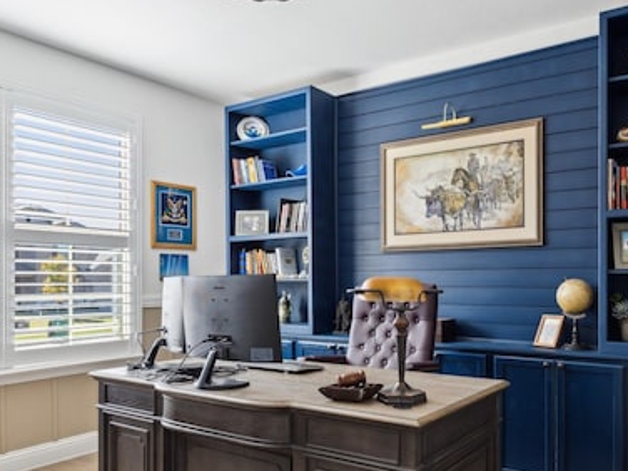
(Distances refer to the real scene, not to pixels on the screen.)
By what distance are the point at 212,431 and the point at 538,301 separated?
224 cm

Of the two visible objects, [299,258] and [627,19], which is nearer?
[627,19]

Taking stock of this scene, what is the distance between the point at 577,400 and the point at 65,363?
3.31 meters

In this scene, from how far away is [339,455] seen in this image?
5.88ft

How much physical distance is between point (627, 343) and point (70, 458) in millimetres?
3668

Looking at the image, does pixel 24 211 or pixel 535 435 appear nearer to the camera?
pixel 535 435

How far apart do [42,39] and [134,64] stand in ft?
1.99

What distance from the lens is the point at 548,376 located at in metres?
2.97

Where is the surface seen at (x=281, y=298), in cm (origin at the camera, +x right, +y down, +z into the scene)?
(-26, 53, 468)

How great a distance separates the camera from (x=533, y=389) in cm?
302

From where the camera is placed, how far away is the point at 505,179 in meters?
3.58

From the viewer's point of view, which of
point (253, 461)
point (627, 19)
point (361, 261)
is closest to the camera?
point (253, 461)

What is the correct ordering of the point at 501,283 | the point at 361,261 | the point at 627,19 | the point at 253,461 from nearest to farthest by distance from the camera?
the point at 253,461 < the point at 627,19 < the point at 501,283 < the point at 361,261

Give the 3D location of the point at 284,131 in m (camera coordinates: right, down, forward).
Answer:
(-0.22, -0.86, 4.77)

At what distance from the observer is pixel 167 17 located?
3593 millimetres

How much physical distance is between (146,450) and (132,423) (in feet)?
0.45

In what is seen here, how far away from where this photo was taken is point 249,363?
251 centimetres

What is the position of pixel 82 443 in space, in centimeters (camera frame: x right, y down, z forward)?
(-161, 147, 404)

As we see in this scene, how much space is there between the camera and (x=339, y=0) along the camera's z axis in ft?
10.8

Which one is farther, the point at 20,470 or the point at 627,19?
the point at 20,470

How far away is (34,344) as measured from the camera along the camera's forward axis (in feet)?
12.6

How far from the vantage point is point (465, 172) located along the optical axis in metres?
3.76

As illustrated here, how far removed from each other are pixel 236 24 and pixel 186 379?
2.29 m
